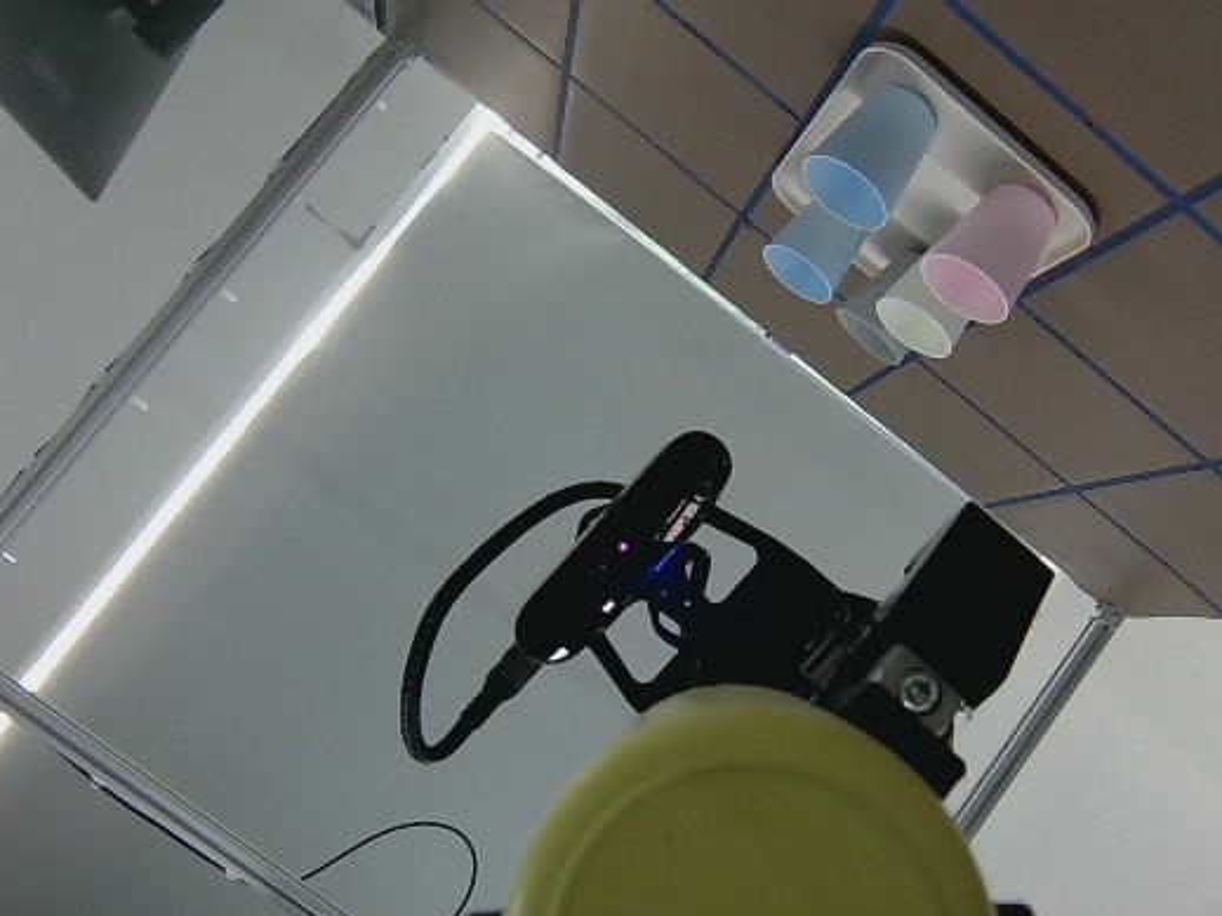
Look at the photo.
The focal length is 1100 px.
Quick one: depth of the blue cup @ (x=860, y=170)?
791mm
Across, is the blue cup @ (x=860, y=170) bigger than 140mm? Write 1 for yes and 0 for no.
0
